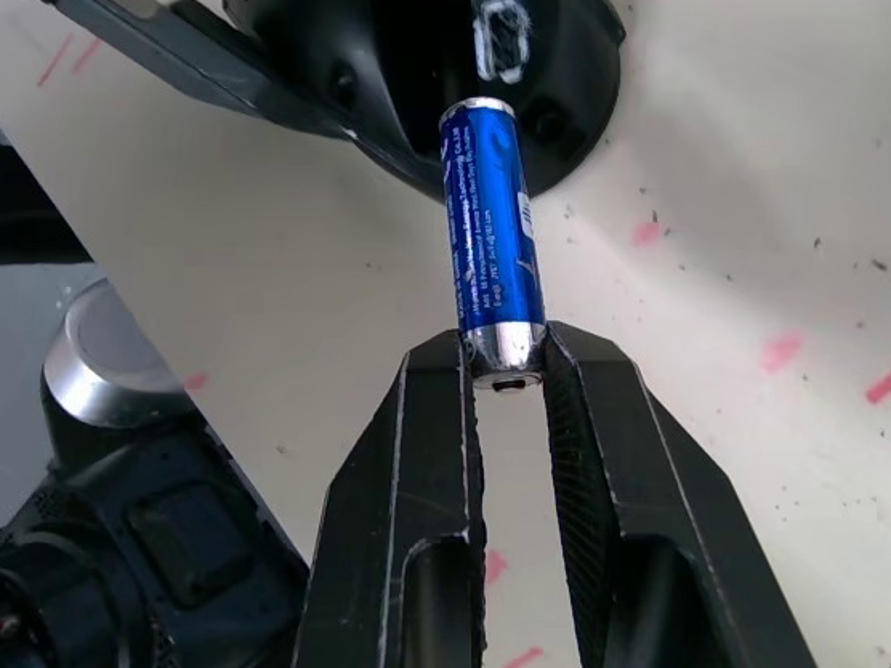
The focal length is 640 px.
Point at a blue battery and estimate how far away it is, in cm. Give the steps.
Pixel: (492, 233)
Endpoints: (475, 97), (509, 385)
Size in the image = sqrt((509 - 475)^2 + (385 - 97)^2) = 290 px
Actual size ≈ 4.7 cm
Distance from the camera = focal length * actual size / size in the image = 640 * 4.7 / 290 = 10.4 cm
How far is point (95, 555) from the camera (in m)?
0.271
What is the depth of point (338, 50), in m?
0.127
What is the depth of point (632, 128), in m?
0.135
